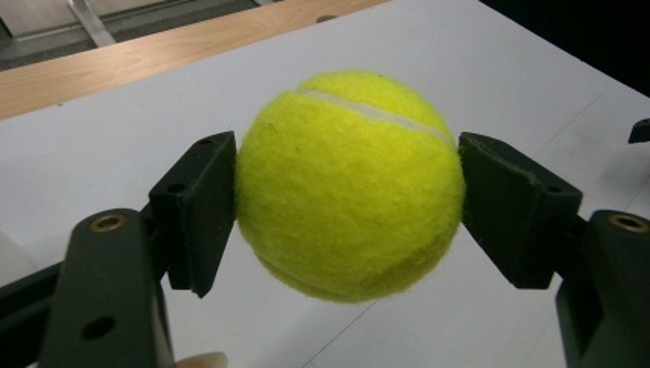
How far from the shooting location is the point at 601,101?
42.3cm

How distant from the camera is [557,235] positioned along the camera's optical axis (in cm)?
7.2

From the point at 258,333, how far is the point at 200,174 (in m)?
0.167

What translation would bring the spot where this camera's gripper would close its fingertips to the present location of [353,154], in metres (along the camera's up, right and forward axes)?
(0.001, 0.001, -0.040)

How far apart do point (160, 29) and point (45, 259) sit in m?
1.570

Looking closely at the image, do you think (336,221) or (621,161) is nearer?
(336,221)

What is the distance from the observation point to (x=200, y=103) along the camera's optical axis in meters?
0.322

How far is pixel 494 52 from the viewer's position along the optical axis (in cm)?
45.5

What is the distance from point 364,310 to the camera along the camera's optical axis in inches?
8.93

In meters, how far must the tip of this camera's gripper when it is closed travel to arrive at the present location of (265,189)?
0.039

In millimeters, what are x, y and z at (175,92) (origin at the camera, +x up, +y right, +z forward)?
(90, -147, 326)

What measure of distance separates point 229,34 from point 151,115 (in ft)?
0.606

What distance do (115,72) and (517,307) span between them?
444 mm

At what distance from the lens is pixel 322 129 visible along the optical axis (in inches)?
2.74

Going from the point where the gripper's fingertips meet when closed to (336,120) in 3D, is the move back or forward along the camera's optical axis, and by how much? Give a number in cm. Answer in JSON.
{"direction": "back", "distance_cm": 3.8}

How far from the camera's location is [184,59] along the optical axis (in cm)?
38.9

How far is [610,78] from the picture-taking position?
17.94 inches

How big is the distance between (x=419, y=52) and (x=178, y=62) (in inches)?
11.69

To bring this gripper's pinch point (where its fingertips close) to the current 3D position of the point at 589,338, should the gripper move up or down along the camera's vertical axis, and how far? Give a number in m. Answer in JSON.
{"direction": "down", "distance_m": 0.032}

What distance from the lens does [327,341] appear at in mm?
211

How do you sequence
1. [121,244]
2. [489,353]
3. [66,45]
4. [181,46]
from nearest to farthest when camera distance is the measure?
[121,244]
[489,353]
[181,46]
[66,45]

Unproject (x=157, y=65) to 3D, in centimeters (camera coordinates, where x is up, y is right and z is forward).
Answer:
(13.6, -19.1, 37.7)

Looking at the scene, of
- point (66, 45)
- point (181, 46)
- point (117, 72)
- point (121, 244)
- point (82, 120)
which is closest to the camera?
point (121, 244)

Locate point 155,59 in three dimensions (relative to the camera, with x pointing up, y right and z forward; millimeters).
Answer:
(145, -196, 383)

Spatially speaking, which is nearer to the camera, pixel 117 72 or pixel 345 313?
pixel 345 313

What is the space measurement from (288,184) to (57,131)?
306 mm

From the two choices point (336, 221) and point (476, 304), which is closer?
point (336, 221)
